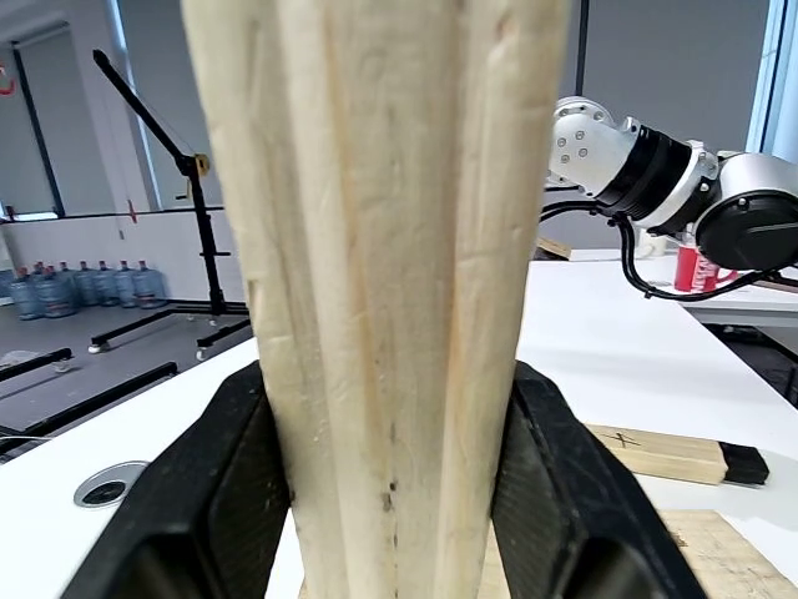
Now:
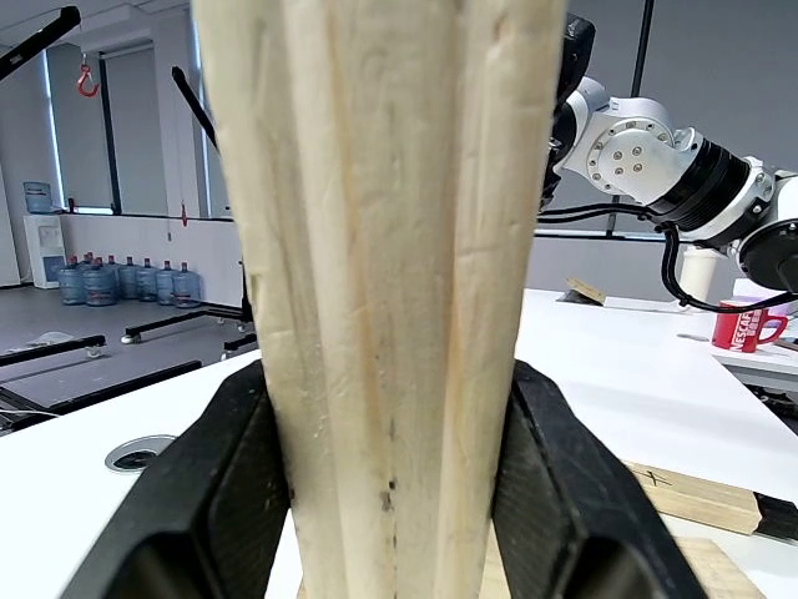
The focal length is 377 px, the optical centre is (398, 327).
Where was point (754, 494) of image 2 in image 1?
[719, 444]
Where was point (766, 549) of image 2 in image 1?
[735, 496]
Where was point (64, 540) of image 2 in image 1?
[43, 592]
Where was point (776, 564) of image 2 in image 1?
[744, 511]
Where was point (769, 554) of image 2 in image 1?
[739, 501]
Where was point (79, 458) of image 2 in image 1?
[47, 501]
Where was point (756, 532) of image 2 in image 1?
[723, 481]
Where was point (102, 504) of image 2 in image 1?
[77, 548]
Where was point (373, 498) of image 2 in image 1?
moved
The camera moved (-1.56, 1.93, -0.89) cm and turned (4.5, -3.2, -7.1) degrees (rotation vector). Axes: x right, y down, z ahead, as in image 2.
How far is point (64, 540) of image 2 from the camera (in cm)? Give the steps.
Match in image 1: (43, 592)
Lens distortion: too large to triangulate
Depth ≈ 22.9 cm
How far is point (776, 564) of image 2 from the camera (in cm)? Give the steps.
Match in image 1: (744, 511)
Lens distortion: too large to triangulate
Depth ≈ 24.4 cm
